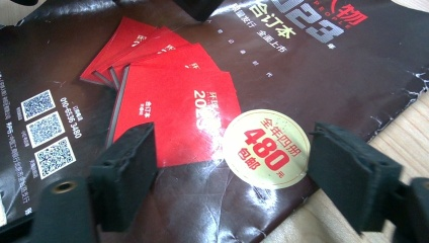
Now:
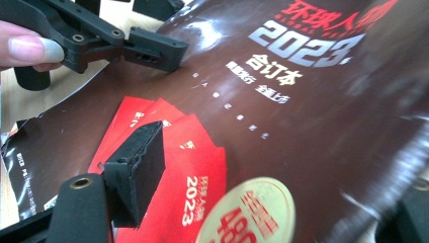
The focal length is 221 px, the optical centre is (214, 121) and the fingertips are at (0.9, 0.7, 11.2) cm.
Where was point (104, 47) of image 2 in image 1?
out of view
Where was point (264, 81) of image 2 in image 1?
[264, 28]
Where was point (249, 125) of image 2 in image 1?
[252, 60]
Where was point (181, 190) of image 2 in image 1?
[189, 100]
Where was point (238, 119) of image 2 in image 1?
[241, 53]
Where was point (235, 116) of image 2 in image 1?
[238, 50]
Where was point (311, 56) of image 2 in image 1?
[303, 20]
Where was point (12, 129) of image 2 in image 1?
out of view
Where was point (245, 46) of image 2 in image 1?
out of view
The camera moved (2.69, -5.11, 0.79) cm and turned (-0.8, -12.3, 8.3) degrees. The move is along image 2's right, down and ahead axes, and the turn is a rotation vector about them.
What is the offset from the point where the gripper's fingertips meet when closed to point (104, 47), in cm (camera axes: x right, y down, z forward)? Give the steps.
In image 1: out of view, so can't triangulate
Estimated depth ≈ 13.5 cm
Right of the camera = (x - centre x) · depth / focal length = (104 - 214) · 13.5 / 221 = -6.7 cm
Down from the camera = (y - centre y) · depth / focal length = (47 - 121) · 13.5 / 221 = -4.5 cm
From the fingertips = (right, down, depth) - fingertips = (-6.7, -4.5, 13.5) - (0.9, 0.7, 11.2) = (-7.6, -5.2, 2.3) cm
Between the fingers? no
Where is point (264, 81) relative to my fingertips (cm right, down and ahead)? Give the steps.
In image 1: (264, 28)
Lens distortion: small
Corrected for the turn = (264, 28) rotated by (0.8, 12.3, -8.3) degrees = (302, 7)
Disparity in y = 7 - 81 = -74 px
Pixels from centre = 7 - 121 = -114 px
Depth = (focal length · move down - pixels from centre · move ahead) / disparity = (221 · (-5.11) - (-114) · 0.79) / (-74) = (-1129.31 - (-90.06)) / (-74) = -1039.25 / (-74) = 14.0 cm
Right of the camera = (x - centre x) · depth / focal length = (264 - 214) · 14.0 / 221 = 3.2 cm
Down from the camera = (y - centre y) · depth / focal length = (81 - 121) · 14.0 / 221 = -2.5 cm
From the fingertips = (right, down, depth) - fingertips = (3.2, -2.5, 14.0) - (0.9, 0.7, 11.2) = (2.3, -3.2, 2.8) cm
Between the fingers? no
